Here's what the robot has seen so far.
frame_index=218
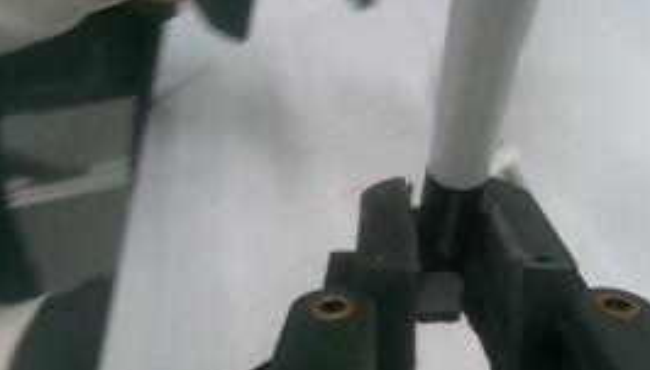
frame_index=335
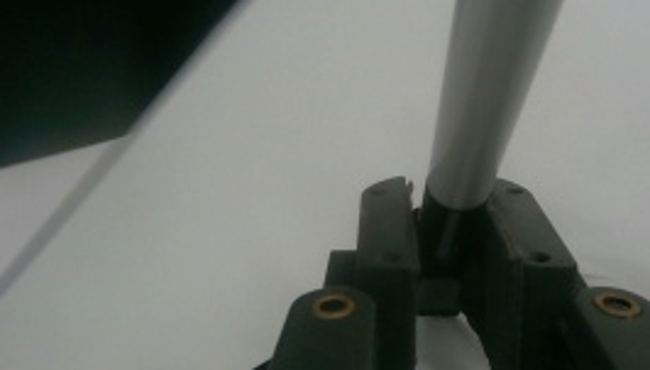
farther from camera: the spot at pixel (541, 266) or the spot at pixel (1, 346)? The spot at pixel (1, 346).
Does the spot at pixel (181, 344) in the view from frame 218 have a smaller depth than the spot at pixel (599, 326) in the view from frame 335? No.
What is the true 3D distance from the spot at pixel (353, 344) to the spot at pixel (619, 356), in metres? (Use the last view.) Around 0.031 m.
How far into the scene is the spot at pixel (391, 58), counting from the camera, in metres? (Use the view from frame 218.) Around 0.379 m.
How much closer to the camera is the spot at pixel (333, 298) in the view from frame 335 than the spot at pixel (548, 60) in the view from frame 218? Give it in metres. 0.178 m.
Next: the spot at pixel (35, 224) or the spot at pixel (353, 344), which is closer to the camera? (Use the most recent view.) The spot at pixel (353, 344).
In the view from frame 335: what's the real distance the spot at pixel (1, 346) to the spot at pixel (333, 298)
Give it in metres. Around 0.174 m.
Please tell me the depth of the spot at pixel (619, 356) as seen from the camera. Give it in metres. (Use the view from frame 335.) Around 0.056 m.
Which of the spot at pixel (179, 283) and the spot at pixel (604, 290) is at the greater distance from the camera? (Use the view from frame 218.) The spot at pixel (179, 283).
